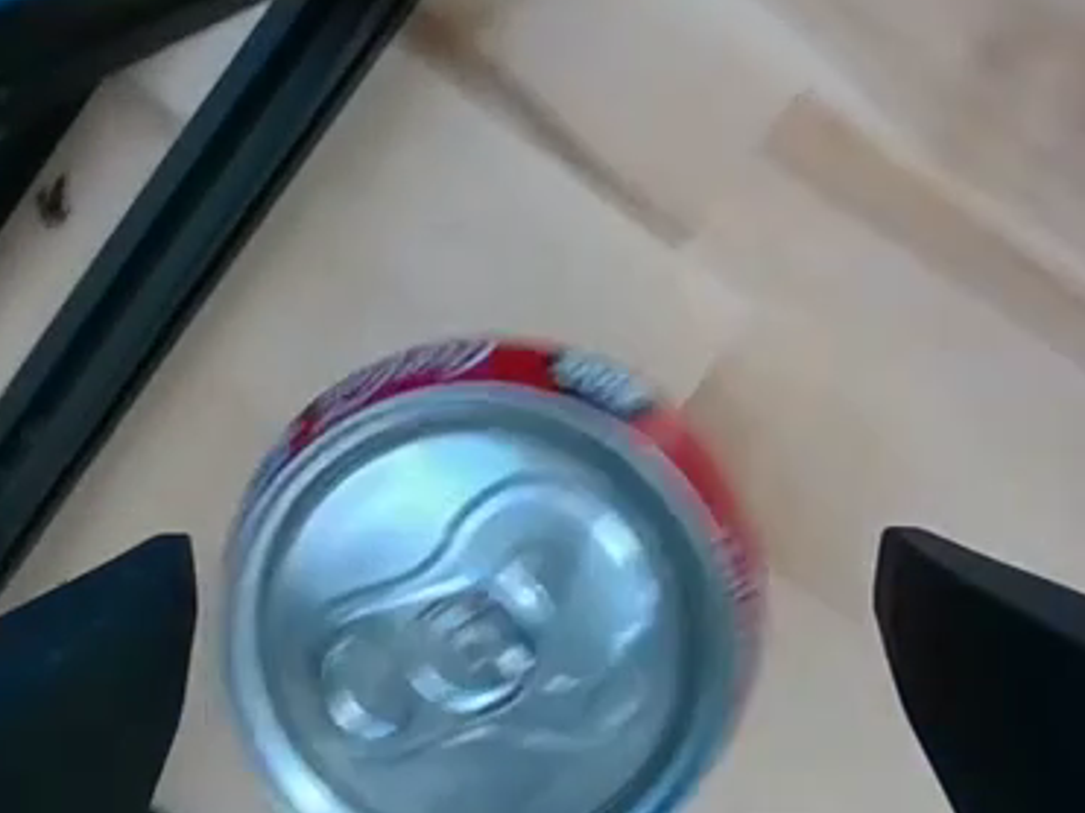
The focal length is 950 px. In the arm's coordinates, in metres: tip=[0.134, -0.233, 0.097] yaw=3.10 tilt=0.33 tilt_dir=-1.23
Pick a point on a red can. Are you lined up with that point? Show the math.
Red can: at (486, 618)
Where the gripper would land: (535, 582)
Offset right in the picture ≈ -0.005 m
Offset up in the picture ≈ -0.001 m
Picture right, in the arm's axes = (cos(yaw), sin(yaw)) = (cos(3.10), sin(3.10)) = (-0.999, 0.042)
Picture up, in the arm's axes = (-sin(yaw), cos(yaw)) = (-0.042, -0.999)
Move = offset right × picture right + offset up × picture up = -0.005 × (-0.999, 0.042) + (-0.001) × (-0.042, -0.999) = (0.005, 0.001) m
Goal = tip + move = (0.134, -0.233) + (0.005, 0.001) = (0.139, -0.232) m
Distance to move = √(0.005² + 0.001²) = 0.005 m
Lined up (within 0.02 m)? 0.005 < 0.02, so yes
